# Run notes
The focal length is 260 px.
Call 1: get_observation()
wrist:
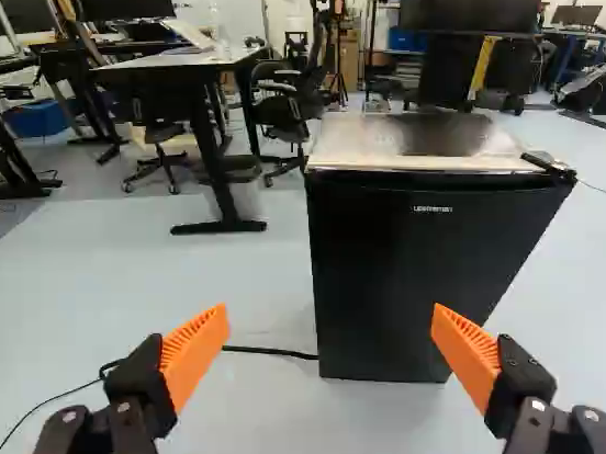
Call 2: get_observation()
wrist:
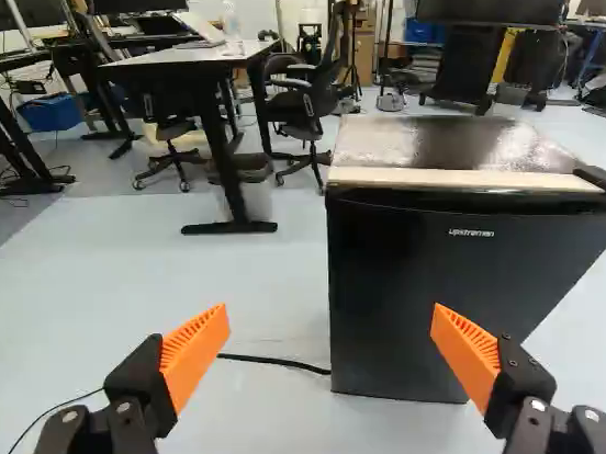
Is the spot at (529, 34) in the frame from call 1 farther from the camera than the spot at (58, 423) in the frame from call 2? yes
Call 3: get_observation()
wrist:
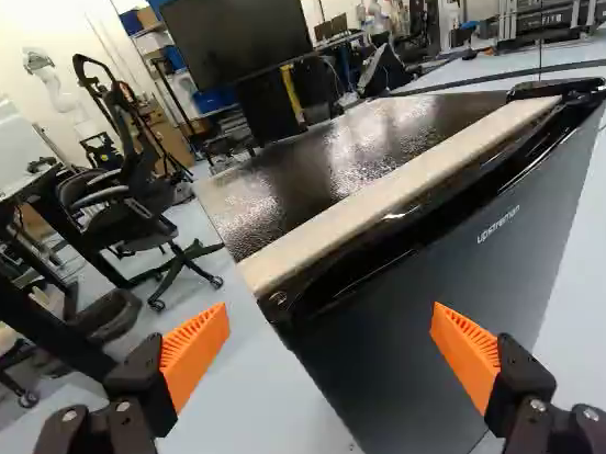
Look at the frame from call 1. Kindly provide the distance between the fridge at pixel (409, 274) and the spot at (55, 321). 142.1 centimetres
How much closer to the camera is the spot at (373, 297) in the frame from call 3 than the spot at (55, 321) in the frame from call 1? 95.1 centimetres
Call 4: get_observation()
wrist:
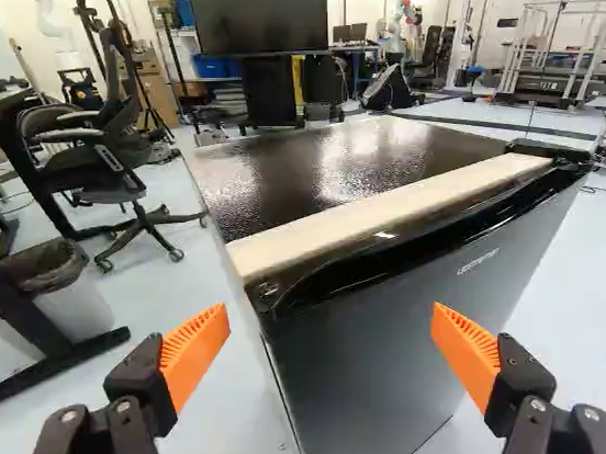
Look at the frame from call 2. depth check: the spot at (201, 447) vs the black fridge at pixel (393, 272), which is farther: the spot at (201, 447)
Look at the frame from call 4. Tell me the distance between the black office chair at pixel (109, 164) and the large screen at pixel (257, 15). 268.6 centimetres
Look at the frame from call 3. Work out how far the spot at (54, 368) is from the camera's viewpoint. 92.9 centimetres
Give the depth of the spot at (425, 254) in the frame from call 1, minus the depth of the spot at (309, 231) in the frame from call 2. -105.3 centimetres
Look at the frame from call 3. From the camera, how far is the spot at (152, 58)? 327.9 centimetres
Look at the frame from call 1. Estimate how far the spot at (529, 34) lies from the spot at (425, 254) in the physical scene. 387.5 centimetres
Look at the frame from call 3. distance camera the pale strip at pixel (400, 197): 22.8 centimetres
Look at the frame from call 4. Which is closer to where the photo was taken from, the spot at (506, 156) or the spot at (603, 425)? the spot at (603, 425)
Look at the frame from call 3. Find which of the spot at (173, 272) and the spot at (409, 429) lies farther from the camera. the spot at (173, 272)
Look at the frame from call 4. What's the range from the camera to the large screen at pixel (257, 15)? 304.4 centimetres
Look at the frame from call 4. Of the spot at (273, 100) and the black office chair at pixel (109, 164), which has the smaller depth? the black office chair at pixel (109, 164)
